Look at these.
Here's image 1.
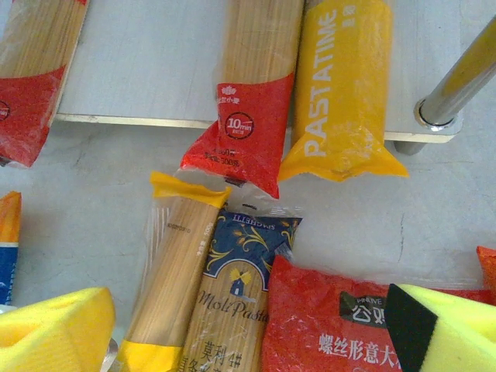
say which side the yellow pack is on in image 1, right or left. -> right
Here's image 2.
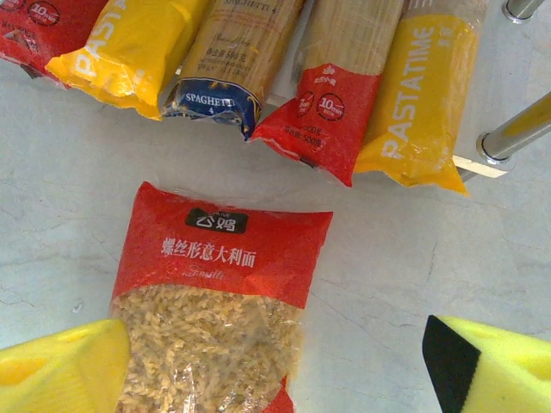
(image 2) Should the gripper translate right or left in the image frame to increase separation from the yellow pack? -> right
